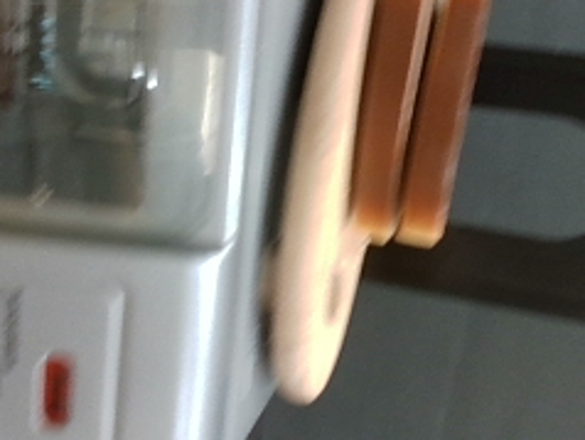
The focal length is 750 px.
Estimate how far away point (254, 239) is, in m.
0.201
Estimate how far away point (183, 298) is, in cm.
18.1
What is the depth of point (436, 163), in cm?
21.8
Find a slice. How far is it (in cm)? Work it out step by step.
Position in the image: (463, 23)
Opposite edges: (418, 100), (468, 110)
Size in pixels = sqrt((468 - 418)^2 + (110 - 100)^2) = 51 px
Actual size ≈ 1.5 cm
Depth = focal length * actual size / size in pixels = 750 * 1.5 / 51 = 22.1 cm
